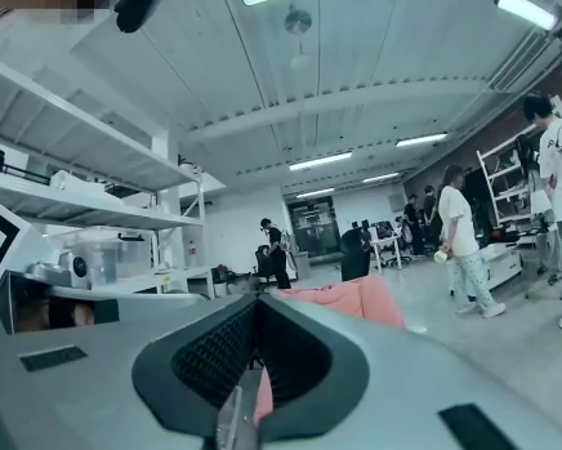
- please estimate depth for the spot at [392, 315]
- Around 0.84 m.
- Which one is more in the foreground, the spot at [303, 271] or the spot at [342, 125]?
- The spot at [342, 125].
- Is the camera closer to the spot at [245, 168] than to the spot at [168, 215]?
- No.
- From the spot at [168, 215], how far is the spot at [342, 125]?
- Around 3.15 m.
